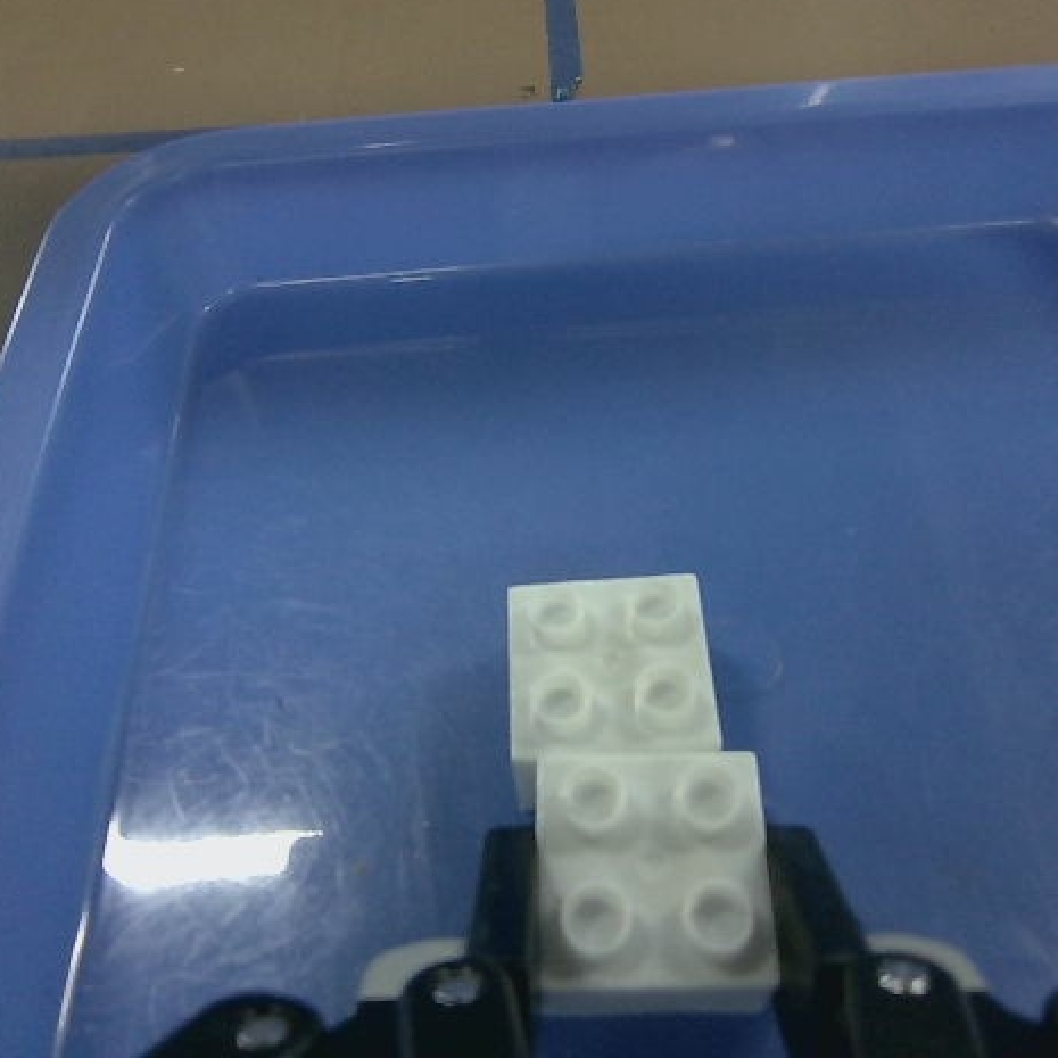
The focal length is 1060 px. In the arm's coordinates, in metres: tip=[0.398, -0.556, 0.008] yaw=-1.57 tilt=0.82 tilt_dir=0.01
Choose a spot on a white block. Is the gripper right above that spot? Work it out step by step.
White block: pixel (654, 915)
Where the gripper would land: (649, 893)
Gap right in the picture ≈ 0.000 m
Gap up in the picture ≈ -0.009 m
Picture right, in the arm's axes = (cos(yaw), sin(yaw)) = (cos(-1.57), sin(-1.57)) = (0.001, -1.000)
Picture up, in the arm's axes = (-sin(yaw), cos(yaw)) = (1.000, 0.001)
Move = gap right × picture right + gap up × picture up = 0.000 × (0.001, -1.000) + (-0.009) × (1.000, 0.001) = (-0.009, 0.000) m
Goal = tip + move = (0.398, -0.556) + (-0.009, 0.000) = (0.389, -0.556) m
Length of the move = √((-0.009)² + 0.000²) = 0.009 m
Lined up (within 0.02 m)? 0.009 < 0.02, so yes
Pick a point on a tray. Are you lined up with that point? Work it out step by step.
Tray: pixel (918, 362)
Where the gripper would land: (649, 893)
Gap right in the picture ≈ 0.067 m
Gap up in the picture ≈ 0.117 m
Picture right, in the arm's axes = (cos(yaw), sin(yaw)) = (cos(-1.57), sin(-1.57)) = (0.001, -1.000)
Picture up, in the arm's axes = (-sin(yaw), cos(yaw)) = (1.000, 0.001)
Move = gap right × picture right + gap up × picture up = 0.067 × (0.001, -1.000) + 0.117 × (1.000, 0.001) = (0.117, -0.067) m
Goal = tip + move = (0.398, -0.556) + (0.117, -0.067) = (0.515, -0.623) m
Length of the move = √(0.117² + (-0.067)²) = 0.135 m
Lined up (within 0.02 m)? 0.135 ≥ 0.02, so no
